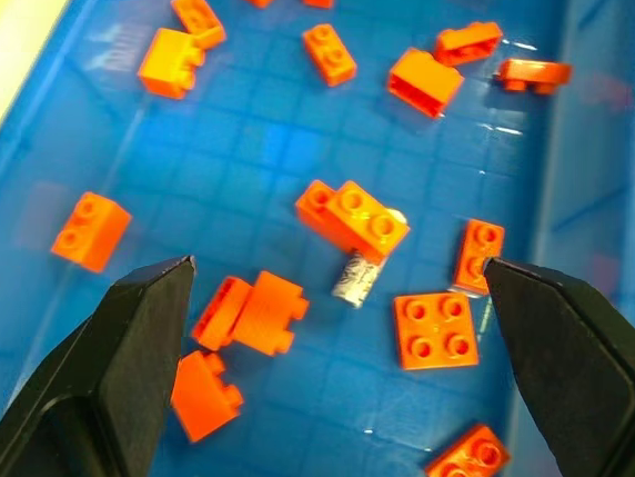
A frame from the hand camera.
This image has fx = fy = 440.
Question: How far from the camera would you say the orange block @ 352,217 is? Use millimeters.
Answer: Depth: 173 mm.

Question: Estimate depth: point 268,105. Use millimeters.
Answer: Close to 225 mm.

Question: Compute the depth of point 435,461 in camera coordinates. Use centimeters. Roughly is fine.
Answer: 17 cm, roughly.

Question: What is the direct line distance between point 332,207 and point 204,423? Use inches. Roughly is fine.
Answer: About 4 in.

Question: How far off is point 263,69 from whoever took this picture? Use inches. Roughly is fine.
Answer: 9 in from the camera.

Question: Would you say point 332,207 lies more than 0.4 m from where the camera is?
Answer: no

